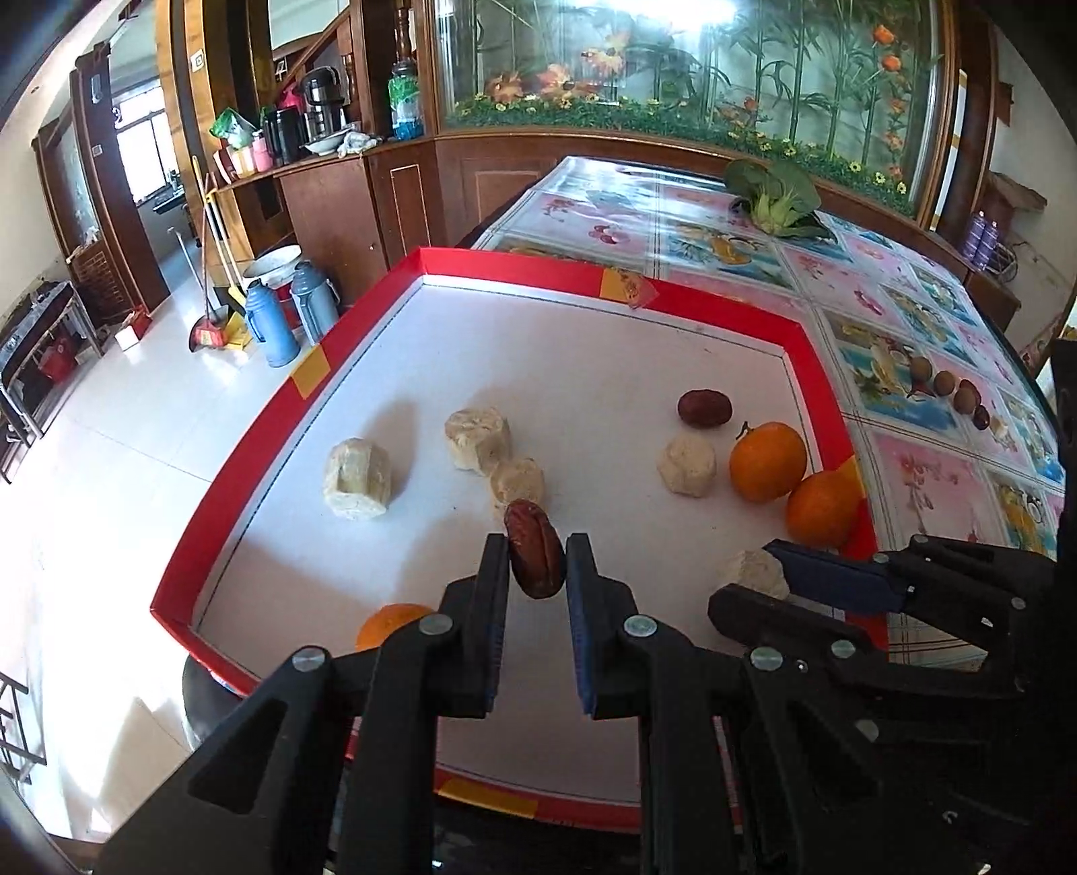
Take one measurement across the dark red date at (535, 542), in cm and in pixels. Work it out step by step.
Actual span ≈ 3.1 cm
Edges: (527, 498), (545, 598)
Apparent span = √((545 - 527)² + (598 - 498)²) = 102 px
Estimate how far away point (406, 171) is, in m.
1.091
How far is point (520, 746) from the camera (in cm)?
10.0
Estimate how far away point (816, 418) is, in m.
0.181
